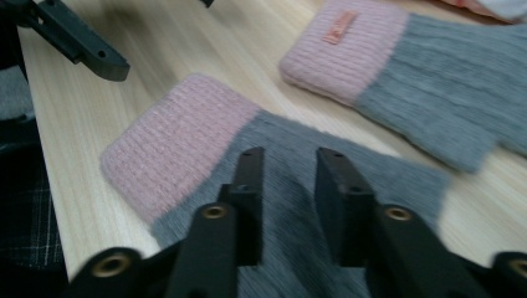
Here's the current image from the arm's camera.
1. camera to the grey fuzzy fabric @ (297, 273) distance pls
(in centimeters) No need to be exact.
11 cm or so.
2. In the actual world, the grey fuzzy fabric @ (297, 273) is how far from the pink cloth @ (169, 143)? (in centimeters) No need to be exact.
They're about 9 cm apart.
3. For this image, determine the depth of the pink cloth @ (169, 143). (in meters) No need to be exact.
Roughly 0.14 m from the viewpoint.
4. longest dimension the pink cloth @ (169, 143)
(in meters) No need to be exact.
0.08 m, roughly.
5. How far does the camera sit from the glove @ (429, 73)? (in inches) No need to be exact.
6 in from the camera.
